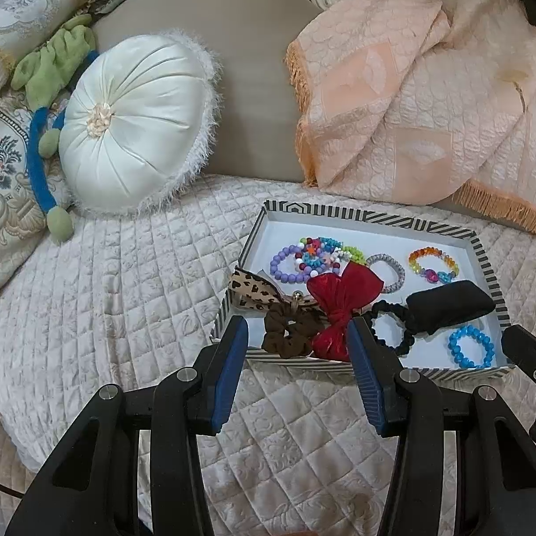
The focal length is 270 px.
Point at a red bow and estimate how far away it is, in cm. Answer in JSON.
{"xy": [342, 294], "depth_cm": 26.9}
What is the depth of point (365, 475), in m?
0.18
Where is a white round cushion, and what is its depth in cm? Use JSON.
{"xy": [139, 121], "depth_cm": 35.1}
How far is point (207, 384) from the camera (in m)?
0.07
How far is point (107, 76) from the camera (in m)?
0.33
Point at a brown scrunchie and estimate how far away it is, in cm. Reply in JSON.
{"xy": [293, 344], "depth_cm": 22.6}
